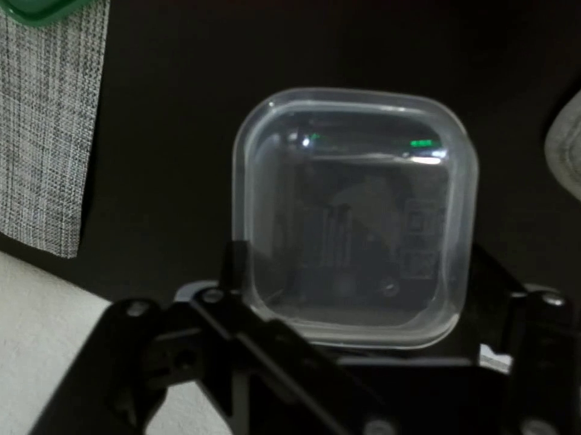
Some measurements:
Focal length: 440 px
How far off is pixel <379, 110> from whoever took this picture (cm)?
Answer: Estimated at 16.0 cm.
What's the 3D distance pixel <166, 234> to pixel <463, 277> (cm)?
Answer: Looks like 22.5 cm.
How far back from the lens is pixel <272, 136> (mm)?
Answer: Pixel <272, 136> sits about 161 mm away.
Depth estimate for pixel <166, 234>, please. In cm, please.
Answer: The camera is 32.4 cm from pixel <166, 234>.
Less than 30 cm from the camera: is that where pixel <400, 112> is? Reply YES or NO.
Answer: YES
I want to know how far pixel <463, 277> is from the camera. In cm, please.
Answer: Around 15.8 cm.
